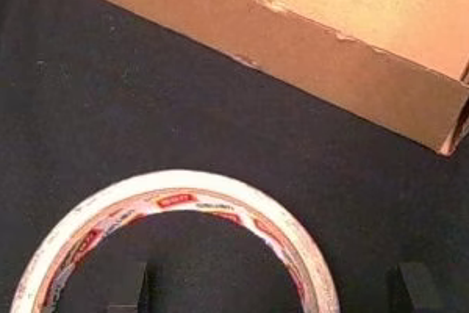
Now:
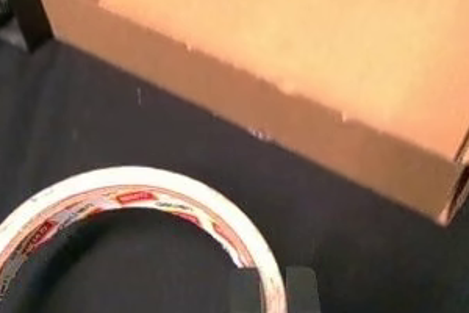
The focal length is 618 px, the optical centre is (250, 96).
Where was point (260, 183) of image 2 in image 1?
[245, 115]
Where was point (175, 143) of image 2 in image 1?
[152, 72]
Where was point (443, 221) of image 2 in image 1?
[445, 152]
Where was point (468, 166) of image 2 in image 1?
out of view
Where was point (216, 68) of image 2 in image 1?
out of view
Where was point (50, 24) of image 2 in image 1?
out of view
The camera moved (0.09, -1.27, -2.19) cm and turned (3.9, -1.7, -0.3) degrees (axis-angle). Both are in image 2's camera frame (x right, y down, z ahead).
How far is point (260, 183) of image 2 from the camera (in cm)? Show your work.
Match in image 1: (245, 115)
Lens distortion: small
With the camera's turn undone = (245, 115) rotated by (-3.9, 1.7, 0.3) degrees = (263, 157)
Parallax in y = 157 − 183 = -26 px
Pixels from centre = 157 − 96 = 61 px
Depth = (focal length × move down − pixels from centre × move ahead) / parallax = (618 × (-1.27) − 61 × (-2.19)) / (-26) = (-784.86 − (-133.59)) / (-26) = -651.27 / (-26) = 25.0 cm
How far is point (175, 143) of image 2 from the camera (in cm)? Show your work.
Match in image 1: (152, 72)
Lens distortion: small
With the camera's turn undone = (152, 72) rotated by (-3.9, 1.7, 0.3) degrees = (171, 114)
Parallax in y = 114 − 143 = -29 px
Pixels from centre = 114 − 96 = 18 px
Depth = (focal length × move down − pixels from centre × move ahead) / parallax = (618 × (-1.27) − 18 × (-2.19)) / (-29) = (-784.86 − (-39.42)) / (-29) = -745.44 / (-29) = 25.7 cm
